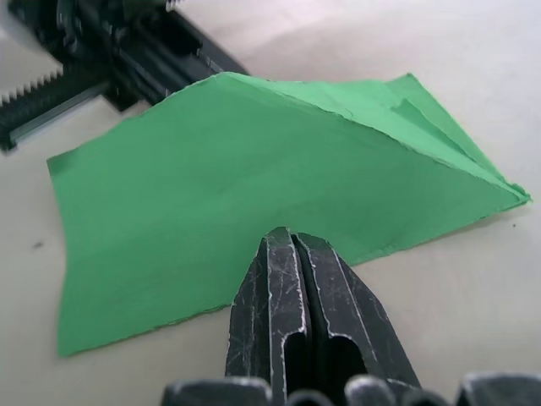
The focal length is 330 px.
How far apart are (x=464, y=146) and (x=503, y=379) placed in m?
0.098

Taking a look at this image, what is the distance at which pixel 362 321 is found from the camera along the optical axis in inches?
2.41

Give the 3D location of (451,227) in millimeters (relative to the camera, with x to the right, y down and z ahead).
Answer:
(57, 9, 102)

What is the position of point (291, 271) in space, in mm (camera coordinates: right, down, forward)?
(4, 15, 70)

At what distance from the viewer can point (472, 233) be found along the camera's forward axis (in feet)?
0.345

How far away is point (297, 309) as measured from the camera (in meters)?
0.062

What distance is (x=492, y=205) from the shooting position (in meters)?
0.106

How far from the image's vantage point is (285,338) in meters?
0.056

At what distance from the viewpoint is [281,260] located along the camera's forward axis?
73 millimetres

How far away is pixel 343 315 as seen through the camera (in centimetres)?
6.1

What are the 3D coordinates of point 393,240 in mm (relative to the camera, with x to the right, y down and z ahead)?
(39, 13, 104)

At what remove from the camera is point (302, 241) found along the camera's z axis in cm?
8.1

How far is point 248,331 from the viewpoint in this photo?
0.060 metres
